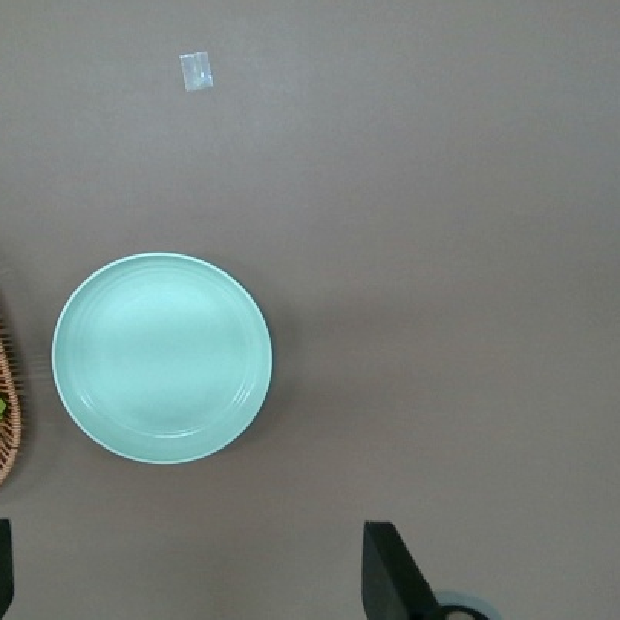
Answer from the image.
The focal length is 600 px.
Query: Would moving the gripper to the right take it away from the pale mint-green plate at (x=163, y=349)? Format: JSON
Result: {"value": true}
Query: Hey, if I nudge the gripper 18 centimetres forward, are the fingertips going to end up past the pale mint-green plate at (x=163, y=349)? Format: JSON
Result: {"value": false}
